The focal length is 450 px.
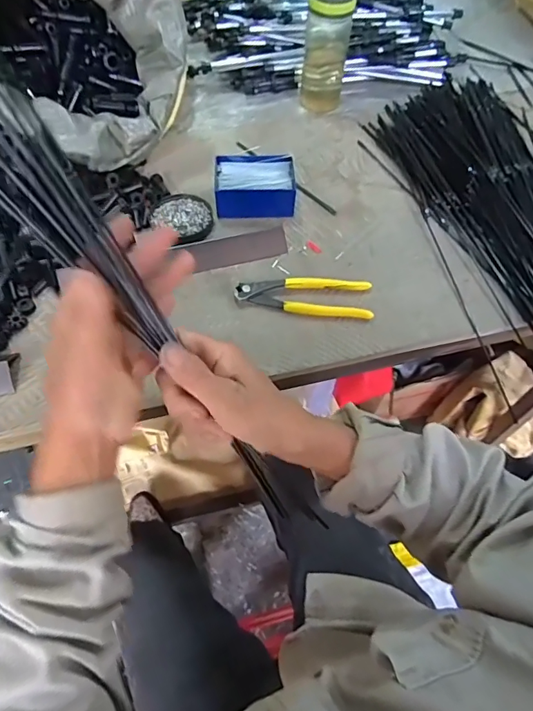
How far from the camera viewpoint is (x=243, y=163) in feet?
2.096

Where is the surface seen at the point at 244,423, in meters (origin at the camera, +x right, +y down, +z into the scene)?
(-0.015, 0.045, 0.300)

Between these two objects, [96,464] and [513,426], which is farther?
[513,426]

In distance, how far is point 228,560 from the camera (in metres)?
1.144

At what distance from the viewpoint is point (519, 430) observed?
111.0cm

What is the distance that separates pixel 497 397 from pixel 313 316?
0.720 m

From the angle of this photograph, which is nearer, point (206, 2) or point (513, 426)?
point (206, 2)

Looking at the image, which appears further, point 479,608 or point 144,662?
point 144,662

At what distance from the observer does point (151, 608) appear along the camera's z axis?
558 mm

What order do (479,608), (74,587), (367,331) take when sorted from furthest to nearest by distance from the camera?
(367,331), (479,608), (74,587)

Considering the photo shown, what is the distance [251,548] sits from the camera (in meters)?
1.157

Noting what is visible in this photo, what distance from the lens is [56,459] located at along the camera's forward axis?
263 mm

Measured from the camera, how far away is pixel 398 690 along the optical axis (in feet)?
0.862

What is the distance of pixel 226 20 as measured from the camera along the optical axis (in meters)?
0.797

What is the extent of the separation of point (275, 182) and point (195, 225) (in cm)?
13.0

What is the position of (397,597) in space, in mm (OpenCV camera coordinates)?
(159, 293, 545)

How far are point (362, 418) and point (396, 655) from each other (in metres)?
0.157

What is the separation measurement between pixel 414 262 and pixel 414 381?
2.023ft

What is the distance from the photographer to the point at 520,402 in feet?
3.430

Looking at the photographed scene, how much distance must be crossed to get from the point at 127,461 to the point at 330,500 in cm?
89.3

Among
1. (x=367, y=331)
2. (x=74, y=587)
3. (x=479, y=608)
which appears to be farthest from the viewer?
(x=367, y=331)

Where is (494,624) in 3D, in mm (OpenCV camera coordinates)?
(143, 169, 282)

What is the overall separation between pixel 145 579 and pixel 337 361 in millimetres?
366
